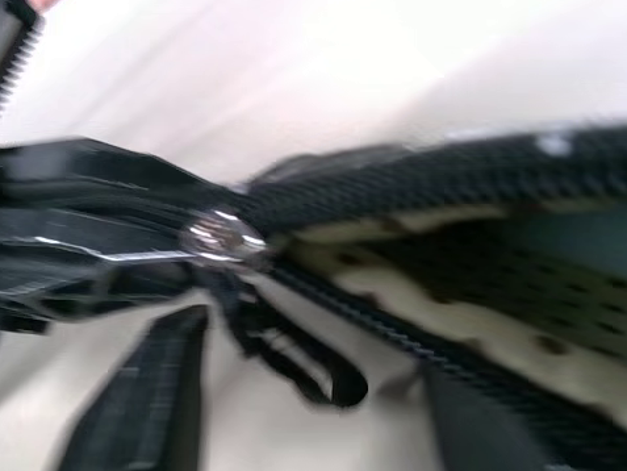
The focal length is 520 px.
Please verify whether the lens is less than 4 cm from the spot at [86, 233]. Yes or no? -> No
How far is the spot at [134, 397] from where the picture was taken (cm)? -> 6.4 cm
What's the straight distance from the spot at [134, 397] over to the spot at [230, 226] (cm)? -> 2.8 cm
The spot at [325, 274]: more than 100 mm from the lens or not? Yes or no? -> No
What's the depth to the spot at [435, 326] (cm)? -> 7.2 cm
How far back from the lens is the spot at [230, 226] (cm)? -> 7.7 cm
